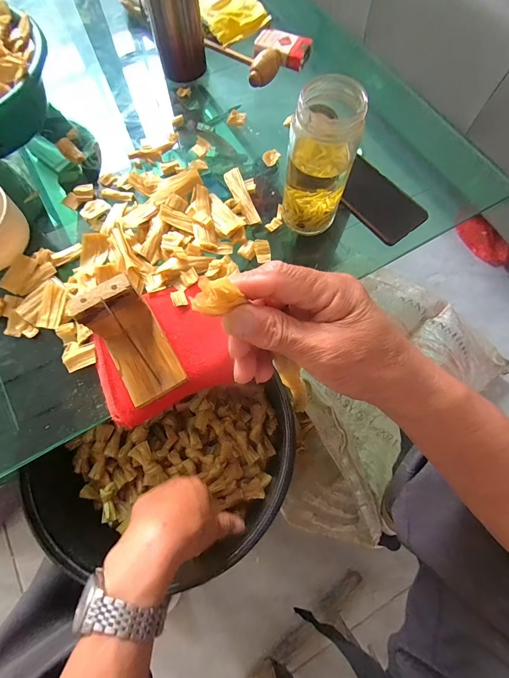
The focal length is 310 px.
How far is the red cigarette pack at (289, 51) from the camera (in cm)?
50.6
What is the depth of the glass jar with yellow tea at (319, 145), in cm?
34.3
